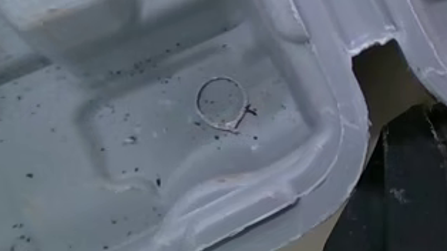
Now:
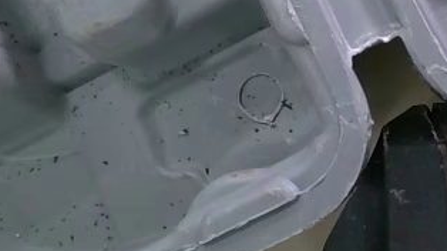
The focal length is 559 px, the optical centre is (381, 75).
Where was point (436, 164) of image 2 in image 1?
on the gripper
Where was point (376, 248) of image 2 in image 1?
on the gripper
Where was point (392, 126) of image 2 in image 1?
on the gripper
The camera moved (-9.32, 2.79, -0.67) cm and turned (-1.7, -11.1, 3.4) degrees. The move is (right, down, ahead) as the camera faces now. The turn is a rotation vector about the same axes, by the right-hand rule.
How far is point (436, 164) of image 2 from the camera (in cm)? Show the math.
Same point in image 1: it moves with the camera, so can't triangulate
Depth by eye ≈ 7.4 cm
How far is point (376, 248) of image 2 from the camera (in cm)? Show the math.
Same point in image 1: it moves with the camera, so can't triangulate
Depth by eye ≈ 6.4 cm
